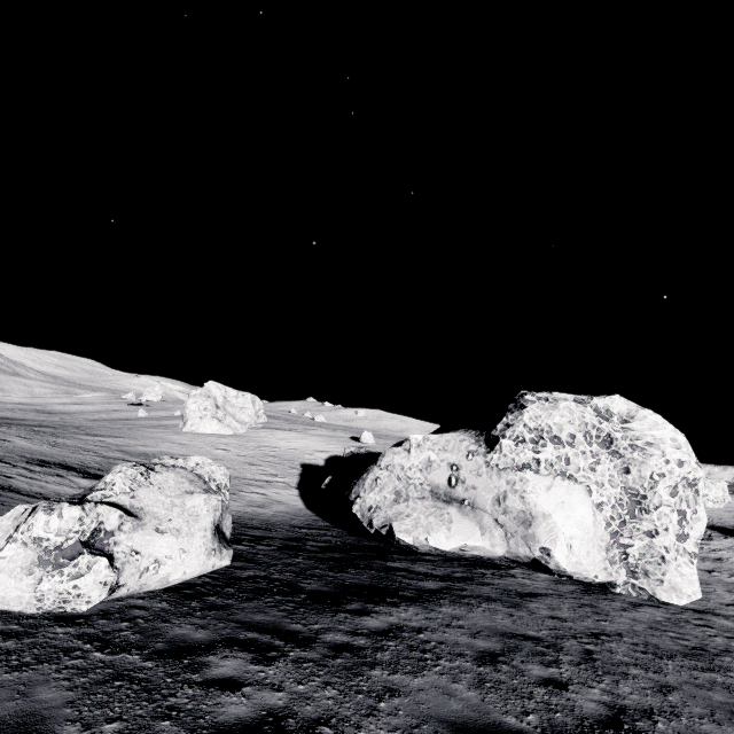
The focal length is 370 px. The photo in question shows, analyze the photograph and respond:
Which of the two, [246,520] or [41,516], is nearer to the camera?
[41,516]

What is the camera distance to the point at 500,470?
1462cm

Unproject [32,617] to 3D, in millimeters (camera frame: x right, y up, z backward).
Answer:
(-5629, -4220, -6180)

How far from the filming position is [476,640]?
8.15 m

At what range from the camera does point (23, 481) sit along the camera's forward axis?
1778 centimetres

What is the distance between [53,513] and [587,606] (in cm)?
1448

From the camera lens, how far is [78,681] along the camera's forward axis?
484 cm

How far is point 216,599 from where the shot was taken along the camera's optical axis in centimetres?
822

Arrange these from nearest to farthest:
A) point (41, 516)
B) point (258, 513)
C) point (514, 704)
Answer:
point (514, 704)
point (41, 516)
point (258, 513)

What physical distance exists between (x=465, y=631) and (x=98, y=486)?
30.7 ft

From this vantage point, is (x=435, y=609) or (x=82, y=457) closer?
(x=435, y=609)

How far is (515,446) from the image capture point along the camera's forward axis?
48.1ft

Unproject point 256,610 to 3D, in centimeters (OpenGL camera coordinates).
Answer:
(-240, -529, -797)

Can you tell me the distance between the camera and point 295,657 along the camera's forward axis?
248 inches

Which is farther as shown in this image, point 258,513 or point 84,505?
point 258,513

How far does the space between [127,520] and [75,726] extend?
4.07m

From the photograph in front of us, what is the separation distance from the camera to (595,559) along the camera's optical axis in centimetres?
1272

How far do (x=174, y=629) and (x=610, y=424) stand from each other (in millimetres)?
14915

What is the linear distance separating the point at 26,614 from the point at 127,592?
152cm

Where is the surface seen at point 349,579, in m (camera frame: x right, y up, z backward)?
(-0.54, -6.49, -11.19)

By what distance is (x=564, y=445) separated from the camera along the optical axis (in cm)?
1403

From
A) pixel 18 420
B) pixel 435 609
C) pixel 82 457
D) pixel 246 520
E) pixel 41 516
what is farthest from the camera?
pixel 18 420

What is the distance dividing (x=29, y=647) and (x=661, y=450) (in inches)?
680
